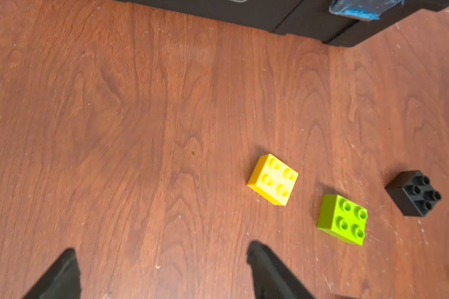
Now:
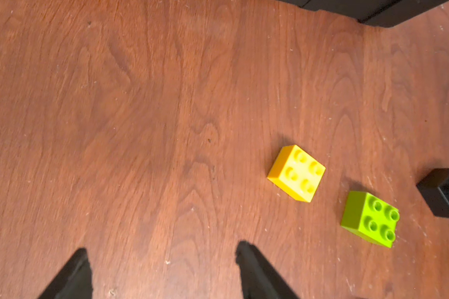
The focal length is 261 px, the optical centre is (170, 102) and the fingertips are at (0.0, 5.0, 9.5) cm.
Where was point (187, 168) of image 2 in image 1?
[174, 179]
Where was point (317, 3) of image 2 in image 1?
[285, 29]
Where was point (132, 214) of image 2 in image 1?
[124, 222]
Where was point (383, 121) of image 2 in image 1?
[351, 130]
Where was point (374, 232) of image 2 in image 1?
[345, 231]
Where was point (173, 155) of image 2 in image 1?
[161, 167]
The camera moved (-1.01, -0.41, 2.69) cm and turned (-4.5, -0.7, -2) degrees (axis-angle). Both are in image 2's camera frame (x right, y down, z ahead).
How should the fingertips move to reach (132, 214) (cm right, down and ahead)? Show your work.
Same point in image 1: (124, 222)
Lens distortion: small
With the camera's turn undone = (124, 222) rotated by (4.5, 0.7, 2) degrees = (125, 196)
Shift in y = 196 - 214 = -18 px
Pixels from centre = 196 - 102 = 94 px
Depth = (focal length * move down - pixels from centre * move ahead) / shift = (261 * (-0.41) - 94 * 2.69) / (-18) = (-107.01 - 252.86) / (-18) = -359.87 / (-18) = 20.0 cm
Right of the camera ≈ -2.9 cm
Down from the camera ≈ 8.0 cm
From the fingertips = (right, down, depth) - fingertips = (-2.9, 8.0, 20.0) - (0.0, 5.0, 9.5) = (-2.9, 3.0, 10.5) cm
Between the fingers? no
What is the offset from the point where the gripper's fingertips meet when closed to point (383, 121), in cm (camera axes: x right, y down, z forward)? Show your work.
Same point in image 1: (351, 130)
Lens distortion: small
With the camera's turn undone = (351, 130) rotated by (4.5, 0.7, 2) degrees = (354, 116)
Shift in x = 354 - 383 = -29 px
Pixels from centre = 354 - 170 = 184 px
Depth = (focal length * move right - pixels from centre * move ahead) / shift = (261 * (-1.01) - 184 * 2.69) / (-29) = (-263.61 - 494.96) / (-29) = -758.57 / (-29) = 26.2 cm
Right of the camera ≈ 21.5 cm
Down from the camera ≈ 1.8 cm
From the fingertips = (right, down, depth) - fingertips = (21.5, 1.8, 26.2) - (0.0, 5.0, 9.5) = (21.5, -3.2, 16.7) cm
Between the fingers? no
